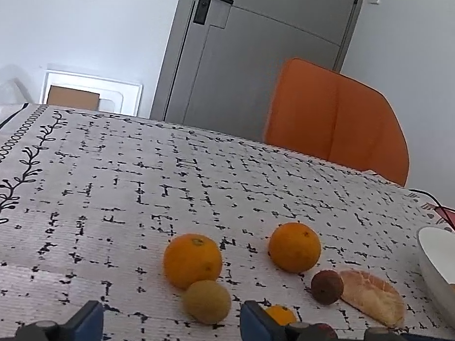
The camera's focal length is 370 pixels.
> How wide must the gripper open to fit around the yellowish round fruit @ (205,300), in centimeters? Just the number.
2.8
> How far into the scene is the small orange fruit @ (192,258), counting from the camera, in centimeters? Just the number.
22.2
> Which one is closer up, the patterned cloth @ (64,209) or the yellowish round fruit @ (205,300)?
yellowish round fruit
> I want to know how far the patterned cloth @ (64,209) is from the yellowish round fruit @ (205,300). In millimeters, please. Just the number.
132
